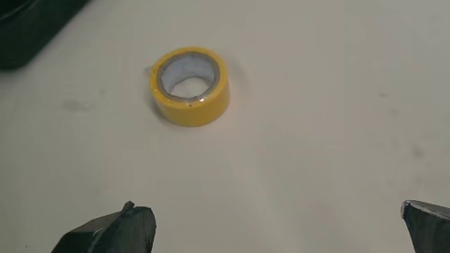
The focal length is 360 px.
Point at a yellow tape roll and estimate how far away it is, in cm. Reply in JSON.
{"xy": [186, 63], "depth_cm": 21.9}
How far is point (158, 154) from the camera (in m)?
0.20
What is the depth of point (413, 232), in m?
0.10
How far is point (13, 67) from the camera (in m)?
0.23
